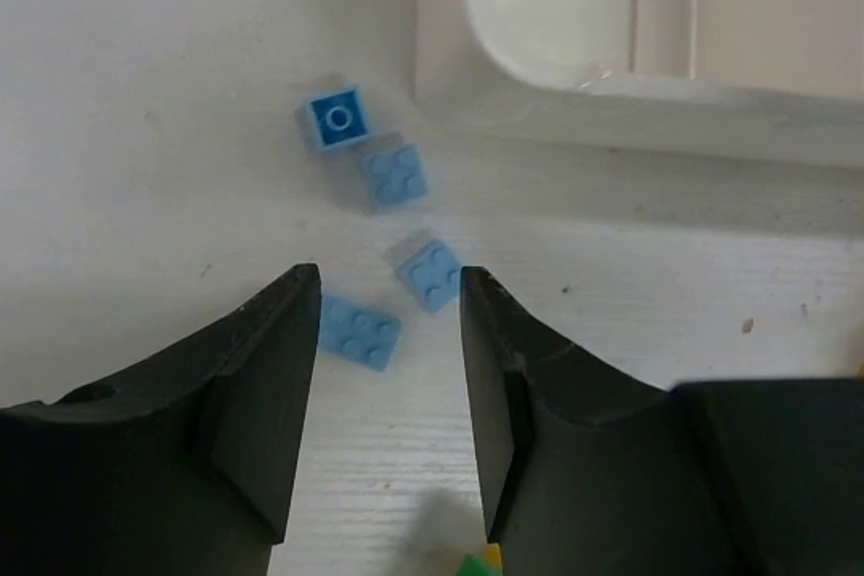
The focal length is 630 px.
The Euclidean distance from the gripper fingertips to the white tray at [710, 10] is 15 cm.
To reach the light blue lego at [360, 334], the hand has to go left.
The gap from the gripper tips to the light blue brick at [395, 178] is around 4 cm.
